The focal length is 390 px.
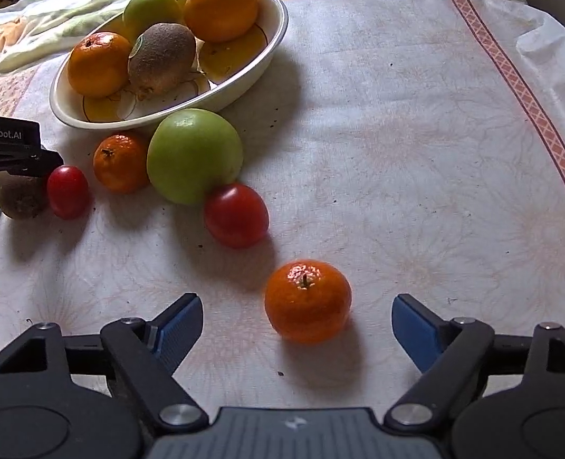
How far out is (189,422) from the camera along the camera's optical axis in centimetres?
5.8

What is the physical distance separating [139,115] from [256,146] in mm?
99

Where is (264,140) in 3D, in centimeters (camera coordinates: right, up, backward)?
(-1.2, 5.7, -24.8)

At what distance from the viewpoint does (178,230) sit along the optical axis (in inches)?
8.71

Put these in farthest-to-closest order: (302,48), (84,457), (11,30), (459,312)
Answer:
(11,30)
(302,48)
(459,312)
(84,457)

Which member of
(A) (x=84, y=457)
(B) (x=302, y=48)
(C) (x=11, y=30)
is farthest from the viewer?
(C) (x=11, y=30)

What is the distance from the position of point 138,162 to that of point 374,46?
0.203 meters

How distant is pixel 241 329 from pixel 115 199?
0.125 metres

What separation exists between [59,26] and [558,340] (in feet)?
3.537

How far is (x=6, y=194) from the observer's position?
22.3 cm

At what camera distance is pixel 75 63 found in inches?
10.35

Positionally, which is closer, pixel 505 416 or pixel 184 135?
pixel 505 416

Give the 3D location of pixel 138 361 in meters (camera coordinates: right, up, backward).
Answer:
(-0.030, -0.028, -0.075)

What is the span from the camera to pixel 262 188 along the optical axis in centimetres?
22.8

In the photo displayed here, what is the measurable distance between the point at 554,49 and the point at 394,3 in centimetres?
15.8

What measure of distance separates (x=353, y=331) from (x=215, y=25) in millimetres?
247

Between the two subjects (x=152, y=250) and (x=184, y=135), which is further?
(x=152, y=250)

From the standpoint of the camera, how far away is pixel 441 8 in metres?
0.304

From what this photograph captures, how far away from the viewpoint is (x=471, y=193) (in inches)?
8.08

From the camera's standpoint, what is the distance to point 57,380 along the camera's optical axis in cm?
6.2

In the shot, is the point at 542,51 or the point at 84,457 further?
the point at 542,51

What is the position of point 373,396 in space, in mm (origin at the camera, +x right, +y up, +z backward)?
(40, -74, -160)

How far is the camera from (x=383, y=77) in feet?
0.871
